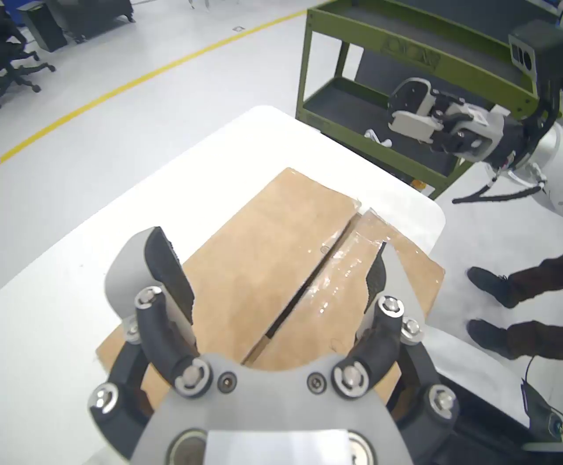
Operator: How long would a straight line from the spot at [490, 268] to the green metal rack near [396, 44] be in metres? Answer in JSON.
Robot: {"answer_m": 1.214}
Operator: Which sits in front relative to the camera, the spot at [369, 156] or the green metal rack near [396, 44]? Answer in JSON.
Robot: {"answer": "green metal rack near [396, 44]"}
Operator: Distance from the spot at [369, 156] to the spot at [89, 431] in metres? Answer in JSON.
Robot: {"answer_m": 1.095}
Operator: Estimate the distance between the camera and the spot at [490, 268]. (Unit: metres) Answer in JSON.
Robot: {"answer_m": 1.059}
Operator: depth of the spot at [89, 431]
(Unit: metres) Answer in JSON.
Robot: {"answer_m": 0.279}
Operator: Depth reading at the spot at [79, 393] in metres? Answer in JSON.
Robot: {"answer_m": 0.300}
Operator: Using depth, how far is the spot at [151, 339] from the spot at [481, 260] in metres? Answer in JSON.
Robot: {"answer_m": 1.560}
